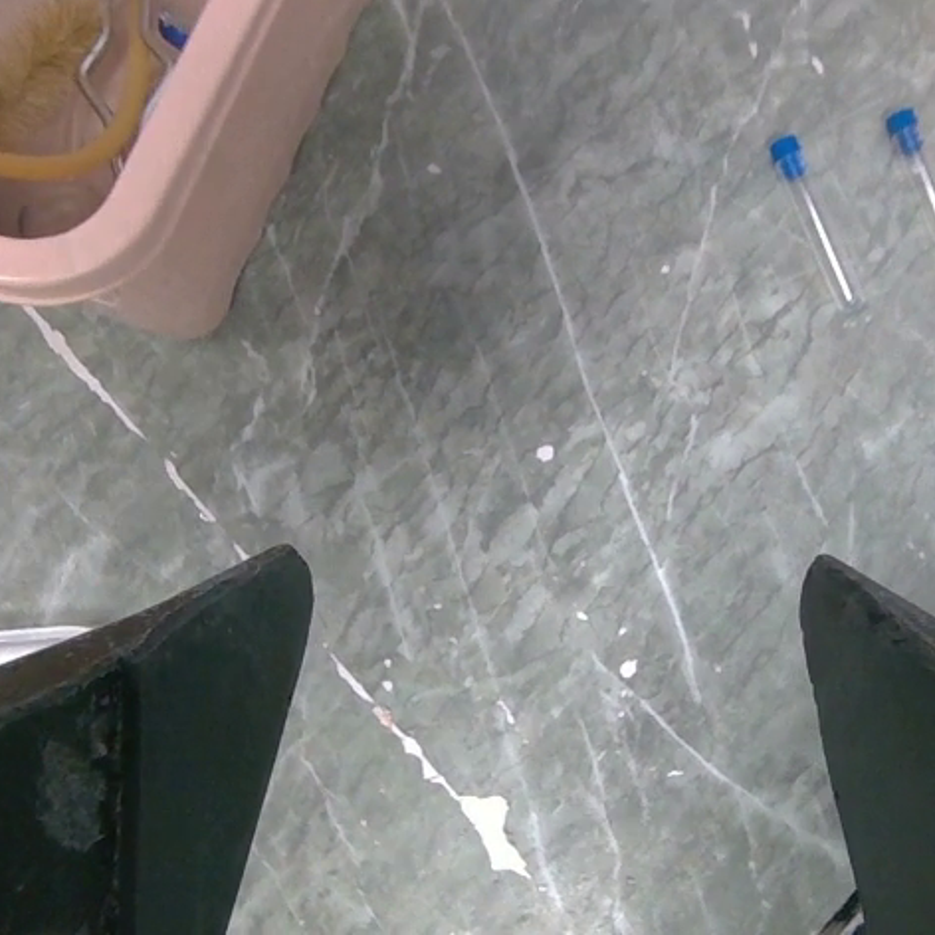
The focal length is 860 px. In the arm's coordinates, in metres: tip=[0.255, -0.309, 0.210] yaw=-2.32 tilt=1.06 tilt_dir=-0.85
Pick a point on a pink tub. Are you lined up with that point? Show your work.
Pink tub: at (230, 113)
Spot straight below the gripper: (488, 589)
Offset right in the image ~ -0.079 m
Offset up in the image ~ 0.119 m
Image right, in the arm's axes = (cos(yaw), sin(yaw)) = (cos(-2.32), sin(-2.32)) = (-0.681, -0.732)
Image up, in the arm's axes = (-sin(yaw), cos(yaw)) = (0.732, -0.681)
Move = offset right * image right + offset up * image up = -0.079 * (-0.681, -0.732) + 0.119 * (0.732, -0.681) = (0.141, -0.023) m
New position = tip + move = (0.255, -0.309) + (0.141, -0.023) = (0.396, -0.332) m
Distance to move = sqrt(0.141**2 + (-0.023)**2) = 0.143 m
Lined up (within 0.02 m)? 0.143 >= 0.02, so no
